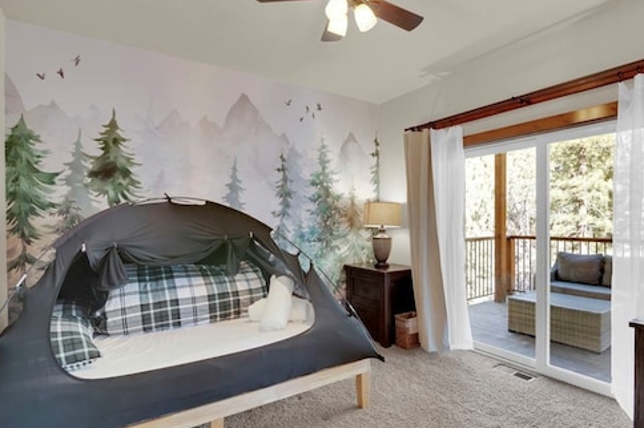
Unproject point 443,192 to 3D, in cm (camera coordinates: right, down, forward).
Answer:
(116, -20, 321)

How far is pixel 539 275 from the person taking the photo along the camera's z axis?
8.64 ft

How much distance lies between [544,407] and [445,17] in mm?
2696

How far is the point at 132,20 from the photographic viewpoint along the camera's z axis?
2.65m

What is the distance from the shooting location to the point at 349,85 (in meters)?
3.67

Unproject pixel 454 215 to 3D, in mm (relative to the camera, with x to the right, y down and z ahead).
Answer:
(1237, 21, 3149)

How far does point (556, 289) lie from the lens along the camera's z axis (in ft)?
8.54

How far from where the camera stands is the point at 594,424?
1.91m

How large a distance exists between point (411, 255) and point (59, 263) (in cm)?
264

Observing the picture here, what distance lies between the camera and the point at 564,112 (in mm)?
2407

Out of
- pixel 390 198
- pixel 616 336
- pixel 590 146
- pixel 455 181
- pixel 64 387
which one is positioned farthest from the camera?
pixel 390 198

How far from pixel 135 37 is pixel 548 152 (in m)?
3.27

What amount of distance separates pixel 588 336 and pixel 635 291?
2.50 feet

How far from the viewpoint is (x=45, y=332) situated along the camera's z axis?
5.82 feet

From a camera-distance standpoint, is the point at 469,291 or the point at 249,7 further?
the point at 469,291

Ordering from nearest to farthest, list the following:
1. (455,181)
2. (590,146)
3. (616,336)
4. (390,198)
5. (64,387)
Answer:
1. (64,387)
2. (616,336)
3. (590,146)
4. (455,181)
5. (390,198)

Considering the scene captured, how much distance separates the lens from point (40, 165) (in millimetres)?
2766

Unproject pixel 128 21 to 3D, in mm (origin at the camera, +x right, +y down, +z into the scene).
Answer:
(-1296, -1311, 2670)

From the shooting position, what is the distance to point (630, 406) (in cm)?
189

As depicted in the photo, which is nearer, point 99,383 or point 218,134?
point 99,383

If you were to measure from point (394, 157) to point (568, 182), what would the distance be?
1.83 metres

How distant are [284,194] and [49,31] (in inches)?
80.4
